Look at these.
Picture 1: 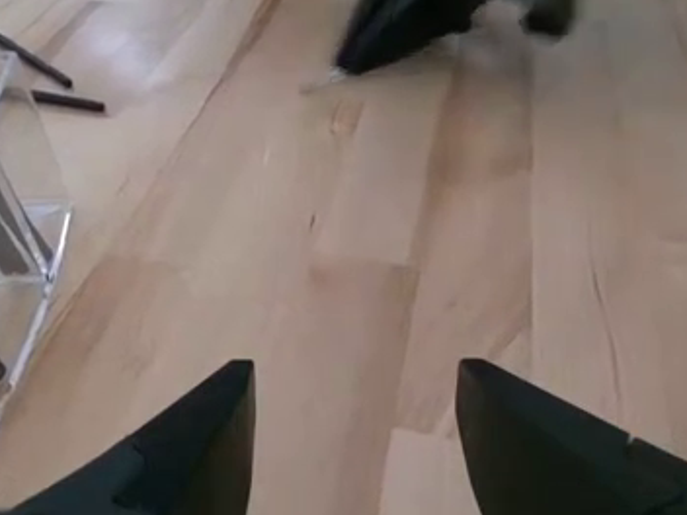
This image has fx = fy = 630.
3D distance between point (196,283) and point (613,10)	351 millimetres
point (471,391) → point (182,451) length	47 millimetres
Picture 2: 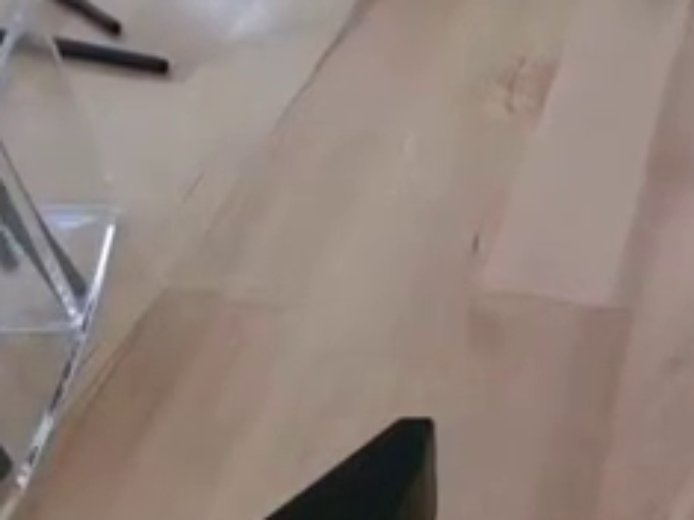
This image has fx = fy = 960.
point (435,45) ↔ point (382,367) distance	168 millimetres
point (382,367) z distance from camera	266 millimetres
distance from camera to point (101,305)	300 millimetres
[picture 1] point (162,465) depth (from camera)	67 millimetres
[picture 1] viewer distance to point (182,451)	70 millimetres
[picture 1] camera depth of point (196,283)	265 millimetres
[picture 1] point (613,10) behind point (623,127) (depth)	100 millimetres
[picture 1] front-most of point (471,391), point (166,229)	point (471,391)
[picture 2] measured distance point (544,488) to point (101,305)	145 millimetres
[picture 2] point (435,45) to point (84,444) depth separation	123 millimetres
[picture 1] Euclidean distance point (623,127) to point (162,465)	335 millimetres
